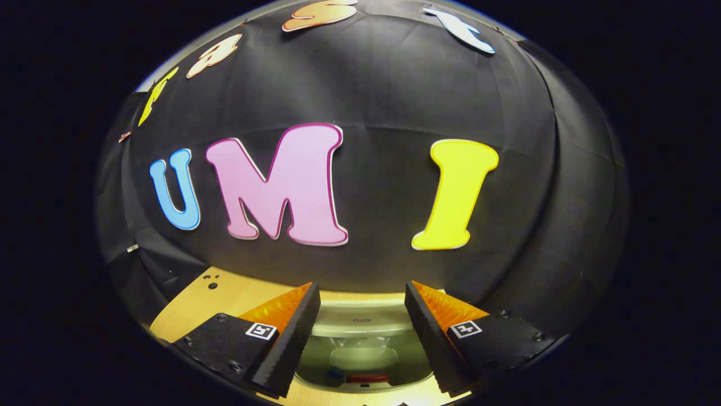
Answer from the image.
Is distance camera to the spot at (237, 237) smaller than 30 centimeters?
no
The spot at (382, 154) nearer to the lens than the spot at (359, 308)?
no
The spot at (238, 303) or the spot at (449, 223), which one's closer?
the spot at (449, 223)
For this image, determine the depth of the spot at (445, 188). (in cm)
approx. 34.9 centimeters
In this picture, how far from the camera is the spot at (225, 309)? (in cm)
approx. 45.3 centimeters
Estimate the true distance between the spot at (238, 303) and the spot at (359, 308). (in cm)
approx. 69.4 centimeters
